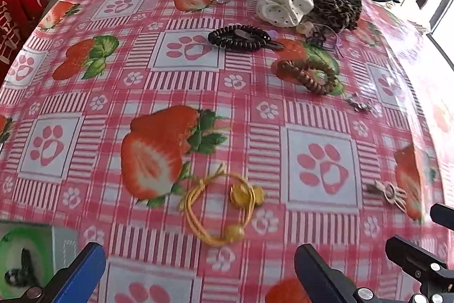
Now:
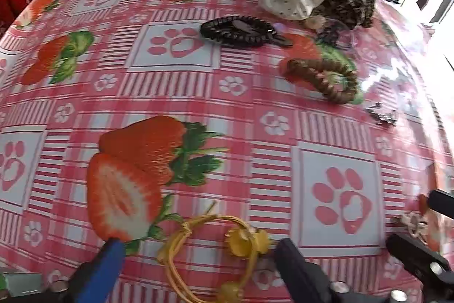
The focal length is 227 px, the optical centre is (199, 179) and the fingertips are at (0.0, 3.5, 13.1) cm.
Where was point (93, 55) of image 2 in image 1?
[120, 56]
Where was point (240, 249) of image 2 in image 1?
[241, 199]
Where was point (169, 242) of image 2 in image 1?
[188, 194]
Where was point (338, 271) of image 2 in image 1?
[322, 225]
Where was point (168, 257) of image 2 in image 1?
[188, 204]
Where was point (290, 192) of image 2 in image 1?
[280, 160]
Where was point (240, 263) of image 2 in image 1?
[242, 211]
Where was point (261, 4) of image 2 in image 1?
[258, 14]
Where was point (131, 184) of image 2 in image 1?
[158, 155]
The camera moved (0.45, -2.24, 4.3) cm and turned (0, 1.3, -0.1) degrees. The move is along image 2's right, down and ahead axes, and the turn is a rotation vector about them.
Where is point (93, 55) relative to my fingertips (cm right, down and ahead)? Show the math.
Match in image 1: (120, 56)
Lens distortion: too large to triangulate
Estimated depth ≈ 16.9 cm
Right of the camera ≈ -9.6 cm
Down from the camera ≈ -11.4 cm
From the fingertips = (right, down, depth) - fingertips = (-9.6, -11.4, 16.9) - (0.0, 3.5, 13.1) = (-9.6, -14.9, 3.8) cm
Between the fingers? no
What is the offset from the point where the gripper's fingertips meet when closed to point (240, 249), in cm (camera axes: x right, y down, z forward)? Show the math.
Match in image 1: (241, 199)
Lens distortion: small
Corrected for the turn = (241, 199) rotated by (0, -1.3, 0.1) degrees = (236, 199)
Shift in y = 199 - 249 = -50 px
Pixels from centre = 199 - 179 = 20 px
Depth = (focal length × move down - pixels from centre × move ahead) / shift = (227 × (-2.24) - 20 × 4.3) / (-50) = (-508.48 - 86) / (-50) = -594.48 / (-50) = 11.9 cm
Right of the camera ≈ 2.3 cm
Down from the camera ≈ 3.8 cm
From the fingertips = (right, down, depth) - fingertips = (2.3, 3.8, 11.9) - (0.0, 3.5, 13.1) = (2.3, 0.3, -1.2) cm
Between the fingers? maybe
